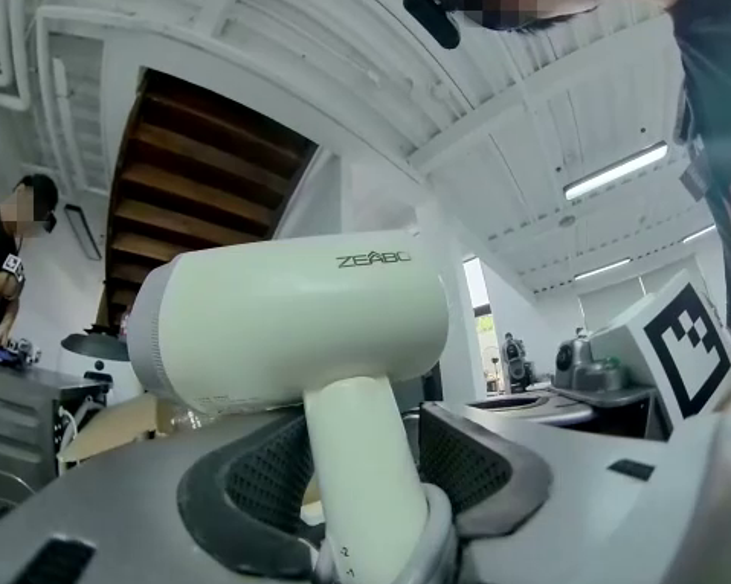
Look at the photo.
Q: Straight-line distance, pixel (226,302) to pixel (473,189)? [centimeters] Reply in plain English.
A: The estimated distance from pixel (473,189) to pixel (226,302) is 256.1 cm.
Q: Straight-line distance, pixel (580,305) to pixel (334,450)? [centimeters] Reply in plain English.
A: The estimated distance from pixel (334,450) to pixel (580,305) is 653.6 cm.
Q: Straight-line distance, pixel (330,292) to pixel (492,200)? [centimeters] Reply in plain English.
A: The estimated distance from pixel (492,200) to pixel (330,292) is 276.9 cm.
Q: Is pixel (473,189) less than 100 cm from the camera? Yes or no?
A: no
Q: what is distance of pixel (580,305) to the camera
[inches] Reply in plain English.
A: Seen from the camera, pixel (580,305) lies at a depth of 165.9 in.
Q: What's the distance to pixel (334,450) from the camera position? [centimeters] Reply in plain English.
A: Relative to the camera, pixel (334,450) sits at a depth of 6.7 cm.
